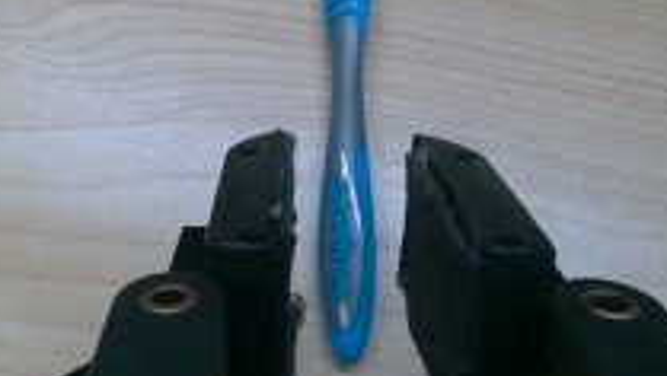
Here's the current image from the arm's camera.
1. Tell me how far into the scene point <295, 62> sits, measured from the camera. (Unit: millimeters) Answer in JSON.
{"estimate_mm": 182}
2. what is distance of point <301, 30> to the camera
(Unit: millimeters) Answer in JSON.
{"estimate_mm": 186}
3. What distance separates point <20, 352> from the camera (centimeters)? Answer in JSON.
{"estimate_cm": 15.0}
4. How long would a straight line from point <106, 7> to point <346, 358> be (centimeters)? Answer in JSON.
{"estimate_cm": 11.4}
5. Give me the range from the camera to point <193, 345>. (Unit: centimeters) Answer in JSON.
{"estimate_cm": 6.5}
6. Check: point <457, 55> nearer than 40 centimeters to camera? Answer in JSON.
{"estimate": true}
